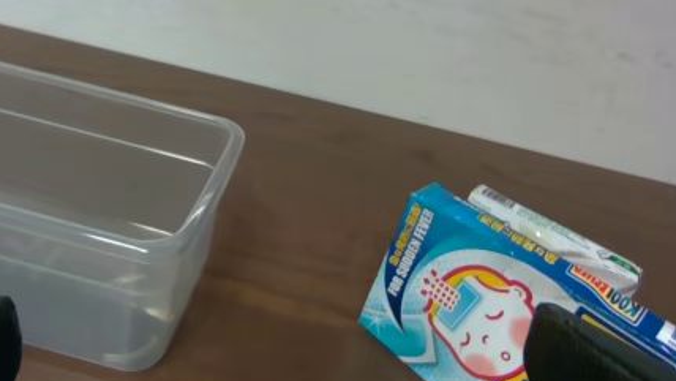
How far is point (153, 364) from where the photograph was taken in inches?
10.69

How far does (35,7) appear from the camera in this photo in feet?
1.882

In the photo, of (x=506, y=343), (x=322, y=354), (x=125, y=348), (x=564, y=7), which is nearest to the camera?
(x=125, y=348)

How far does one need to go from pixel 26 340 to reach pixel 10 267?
55mm

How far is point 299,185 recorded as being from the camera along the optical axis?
0.452 metres

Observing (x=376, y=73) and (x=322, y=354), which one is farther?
(x=376, y=73)

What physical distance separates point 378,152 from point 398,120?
0.095m

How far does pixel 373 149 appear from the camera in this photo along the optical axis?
541 millimetres

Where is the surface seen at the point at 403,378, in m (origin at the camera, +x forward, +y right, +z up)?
(0.311, 0.037, -0.108)

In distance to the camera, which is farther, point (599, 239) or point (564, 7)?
point (564, 7)

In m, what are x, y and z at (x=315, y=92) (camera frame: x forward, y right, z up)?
(0.611, -0.028, 0.118)

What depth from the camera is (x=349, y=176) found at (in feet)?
1.595

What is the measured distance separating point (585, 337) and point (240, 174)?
1.244ft

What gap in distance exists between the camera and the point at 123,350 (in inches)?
10.04

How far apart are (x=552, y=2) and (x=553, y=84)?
0.297ft

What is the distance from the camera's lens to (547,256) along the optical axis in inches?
10.15

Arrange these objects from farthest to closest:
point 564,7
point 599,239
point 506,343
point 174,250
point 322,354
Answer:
point 564,7 > point 599,239 > point 322,354 > point 506,343 > point 174,250

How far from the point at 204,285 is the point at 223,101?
10.85 inches

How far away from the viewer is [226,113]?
531 millimetres

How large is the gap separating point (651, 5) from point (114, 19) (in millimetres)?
580

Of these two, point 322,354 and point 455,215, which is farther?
point 322,354

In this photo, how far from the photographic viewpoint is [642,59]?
568 mm

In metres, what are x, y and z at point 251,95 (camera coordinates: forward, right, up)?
(0.578, -0.100, 0.109)
